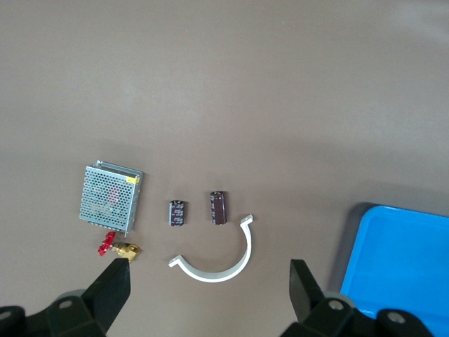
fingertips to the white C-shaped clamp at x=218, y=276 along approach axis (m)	0.38
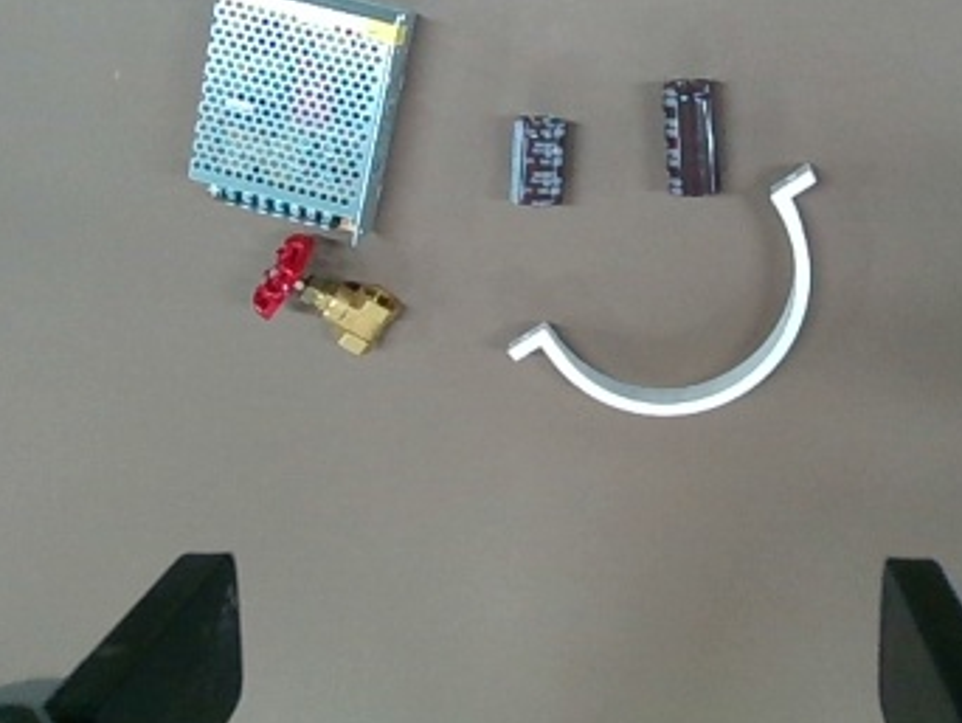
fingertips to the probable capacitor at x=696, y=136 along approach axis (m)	0.43
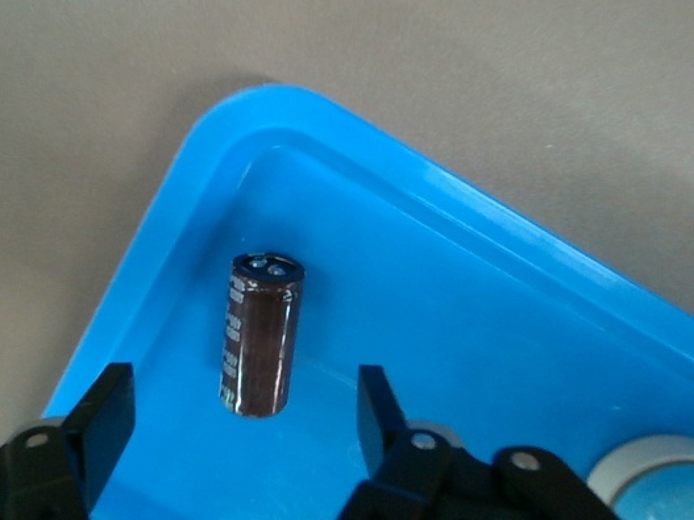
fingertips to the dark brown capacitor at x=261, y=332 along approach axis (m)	0.03
